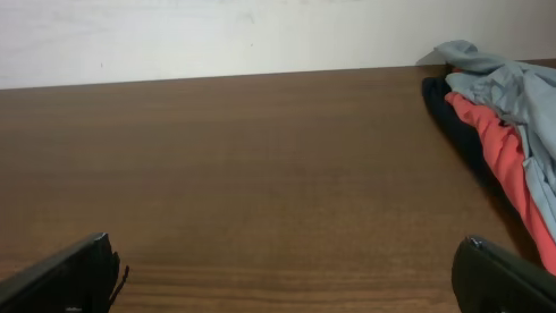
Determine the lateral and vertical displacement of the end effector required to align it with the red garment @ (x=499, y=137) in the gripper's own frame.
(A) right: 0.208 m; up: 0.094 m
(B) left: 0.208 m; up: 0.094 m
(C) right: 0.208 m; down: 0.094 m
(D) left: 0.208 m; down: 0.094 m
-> (C)
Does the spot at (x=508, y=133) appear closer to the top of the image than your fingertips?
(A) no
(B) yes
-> (B)
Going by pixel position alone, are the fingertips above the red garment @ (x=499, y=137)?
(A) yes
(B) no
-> (B)
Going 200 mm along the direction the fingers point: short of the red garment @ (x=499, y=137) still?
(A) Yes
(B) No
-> (A)
